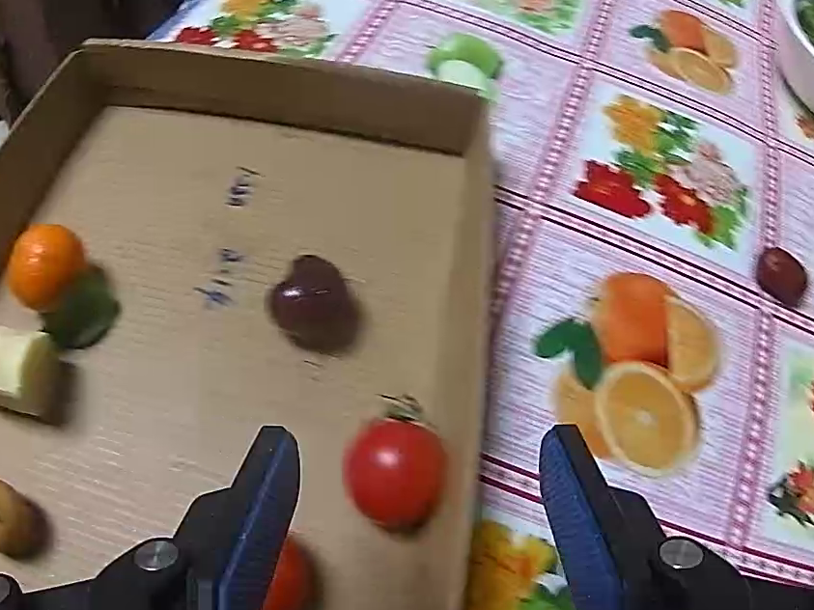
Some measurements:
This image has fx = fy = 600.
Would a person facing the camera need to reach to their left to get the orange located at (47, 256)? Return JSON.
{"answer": "no"}
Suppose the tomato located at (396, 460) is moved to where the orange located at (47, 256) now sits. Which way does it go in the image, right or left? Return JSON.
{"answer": "left"}
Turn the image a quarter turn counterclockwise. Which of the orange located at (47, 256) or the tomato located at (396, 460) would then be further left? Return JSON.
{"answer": "the orange"}
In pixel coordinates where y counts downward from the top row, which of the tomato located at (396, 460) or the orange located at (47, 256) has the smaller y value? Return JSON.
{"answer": "the orange"}
